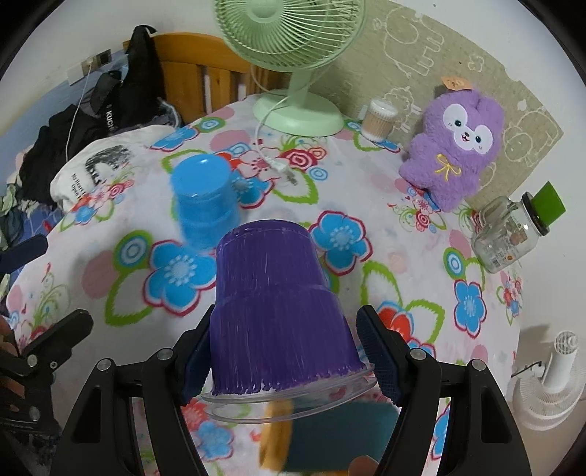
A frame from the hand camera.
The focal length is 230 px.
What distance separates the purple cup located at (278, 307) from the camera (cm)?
7.8
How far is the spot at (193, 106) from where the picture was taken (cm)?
61.8
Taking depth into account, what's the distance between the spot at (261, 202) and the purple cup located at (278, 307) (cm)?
20.2
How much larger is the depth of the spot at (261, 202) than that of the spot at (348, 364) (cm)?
18.6
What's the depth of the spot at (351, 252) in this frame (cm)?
24.8
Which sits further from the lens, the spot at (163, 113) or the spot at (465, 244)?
spot at (163, 113)
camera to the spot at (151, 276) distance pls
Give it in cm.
19.9
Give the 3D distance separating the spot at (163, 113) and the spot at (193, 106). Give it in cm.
17.2
